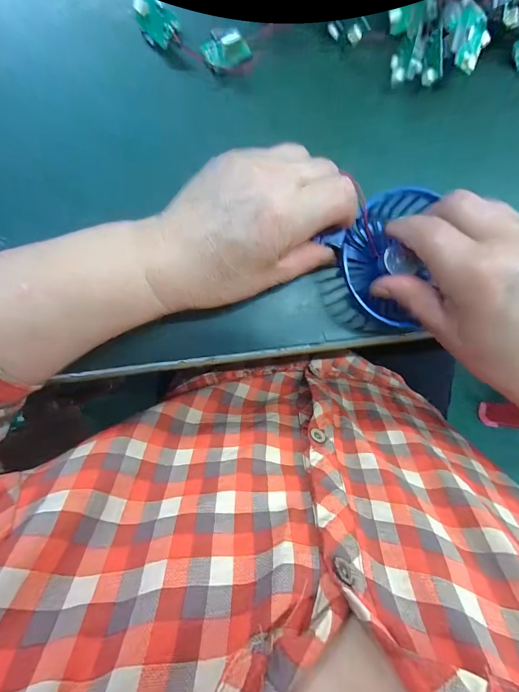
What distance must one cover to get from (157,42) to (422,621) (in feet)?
1.246

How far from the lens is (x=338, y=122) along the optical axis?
251 millimetres

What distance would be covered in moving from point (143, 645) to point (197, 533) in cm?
5.0

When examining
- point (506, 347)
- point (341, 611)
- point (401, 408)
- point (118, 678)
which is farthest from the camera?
point (401, 408)

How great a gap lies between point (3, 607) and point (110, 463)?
74 mm

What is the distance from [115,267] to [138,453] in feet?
0.392

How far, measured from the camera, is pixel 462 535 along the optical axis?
0.188m

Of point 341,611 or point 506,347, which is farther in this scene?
point 506,347

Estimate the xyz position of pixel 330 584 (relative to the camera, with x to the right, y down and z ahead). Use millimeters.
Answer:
(34, 116, 153)

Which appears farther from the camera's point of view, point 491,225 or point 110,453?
point 110,453

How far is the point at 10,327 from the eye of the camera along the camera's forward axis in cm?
16.0

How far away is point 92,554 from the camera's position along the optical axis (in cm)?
16.1

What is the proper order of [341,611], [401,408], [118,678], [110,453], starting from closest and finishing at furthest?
[118,678] → [341,611] → [110,453] → [401,408]

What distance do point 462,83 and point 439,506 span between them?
303 millimetres

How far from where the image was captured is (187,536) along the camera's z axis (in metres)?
0.170

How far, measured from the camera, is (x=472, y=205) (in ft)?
0.566

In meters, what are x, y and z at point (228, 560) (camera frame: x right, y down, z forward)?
(-0.016, 0.111, 0.162)

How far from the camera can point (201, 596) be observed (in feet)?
0.479

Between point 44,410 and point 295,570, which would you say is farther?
point 44,410

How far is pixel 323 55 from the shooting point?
0.226m

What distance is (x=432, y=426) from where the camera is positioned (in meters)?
0.285

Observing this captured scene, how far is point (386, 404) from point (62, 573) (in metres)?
0.270

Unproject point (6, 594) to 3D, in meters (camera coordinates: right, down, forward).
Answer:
(-0.106, 0.104, 0.132)
